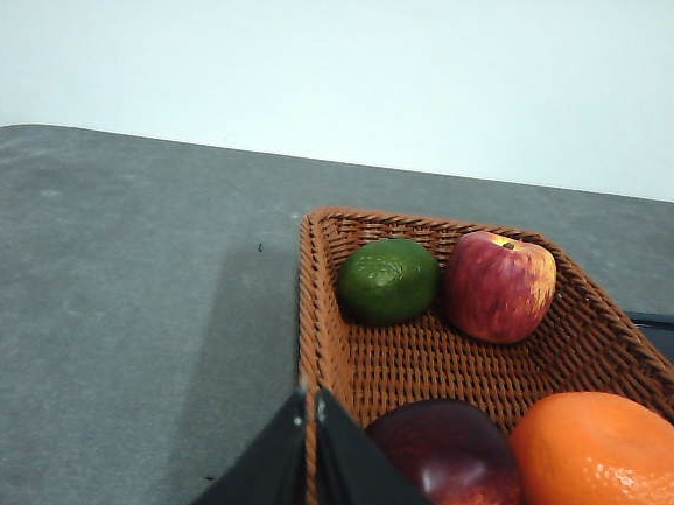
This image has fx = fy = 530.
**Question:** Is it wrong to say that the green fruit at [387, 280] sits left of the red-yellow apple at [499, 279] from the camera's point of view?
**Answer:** No

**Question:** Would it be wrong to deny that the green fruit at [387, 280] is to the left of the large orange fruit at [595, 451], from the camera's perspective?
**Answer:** Yes

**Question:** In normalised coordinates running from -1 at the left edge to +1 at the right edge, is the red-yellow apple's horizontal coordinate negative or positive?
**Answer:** Positive

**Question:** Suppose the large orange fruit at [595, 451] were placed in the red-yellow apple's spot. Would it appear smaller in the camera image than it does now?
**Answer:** Yes

